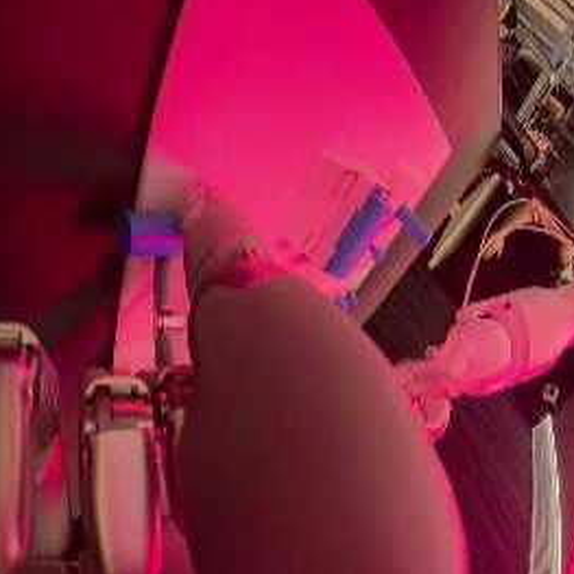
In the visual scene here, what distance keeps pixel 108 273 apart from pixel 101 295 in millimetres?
11

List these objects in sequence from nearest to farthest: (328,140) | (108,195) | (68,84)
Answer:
(68,84) → (108,195) → (328,140)

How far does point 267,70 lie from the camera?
106 millimetres

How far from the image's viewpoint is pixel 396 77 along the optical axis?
16.9 cm

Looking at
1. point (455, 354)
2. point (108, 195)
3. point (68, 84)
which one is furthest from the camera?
point (455, 354)

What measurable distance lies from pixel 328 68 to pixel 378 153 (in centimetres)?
10.1

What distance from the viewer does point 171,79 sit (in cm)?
8.1

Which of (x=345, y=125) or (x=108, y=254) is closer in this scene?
(x=108, y=254)

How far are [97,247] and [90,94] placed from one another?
0.050 metres

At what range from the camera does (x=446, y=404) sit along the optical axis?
0.365 meters

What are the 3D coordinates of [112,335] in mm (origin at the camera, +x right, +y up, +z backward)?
(-93, -19, -138)

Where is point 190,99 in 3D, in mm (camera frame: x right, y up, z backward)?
(-30, 52, -91)

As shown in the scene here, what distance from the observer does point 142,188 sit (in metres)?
0.097

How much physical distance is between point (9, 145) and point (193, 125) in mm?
61

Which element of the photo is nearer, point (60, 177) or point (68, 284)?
point (60, 177)

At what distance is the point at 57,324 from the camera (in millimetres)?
104

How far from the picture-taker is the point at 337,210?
0.642 ft

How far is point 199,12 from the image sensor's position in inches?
2.90

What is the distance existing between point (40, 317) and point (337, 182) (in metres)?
0.166

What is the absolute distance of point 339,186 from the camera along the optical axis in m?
0.179

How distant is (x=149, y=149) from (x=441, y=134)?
0.313 meters

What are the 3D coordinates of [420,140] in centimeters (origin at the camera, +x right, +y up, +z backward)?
(12.7, 11.1, -26.0)
